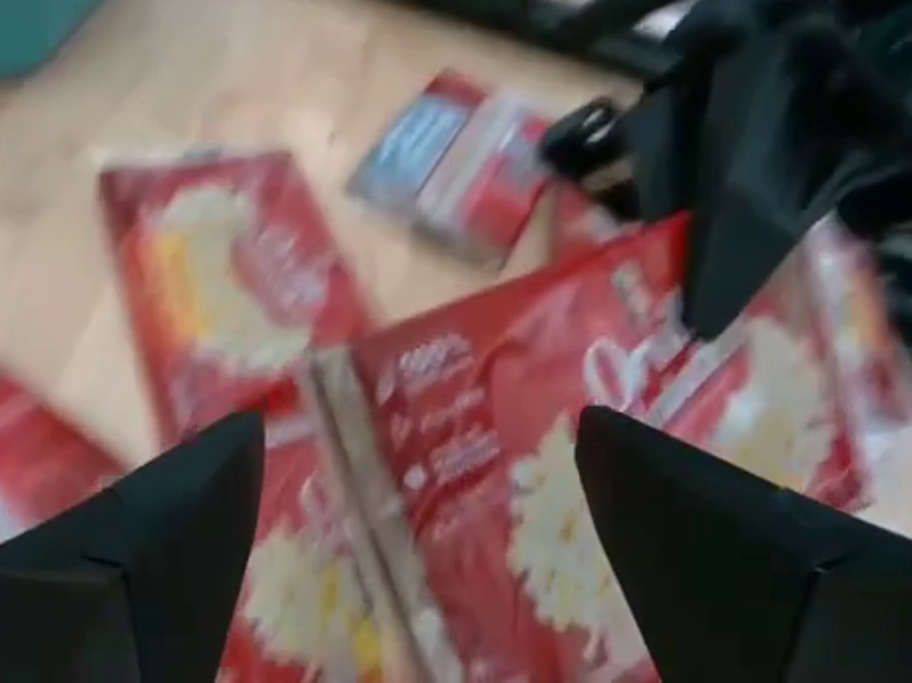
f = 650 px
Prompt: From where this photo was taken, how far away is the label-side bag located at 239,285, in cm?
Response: 30.6

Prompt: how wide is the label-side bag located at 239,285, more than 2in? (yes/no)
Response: yes

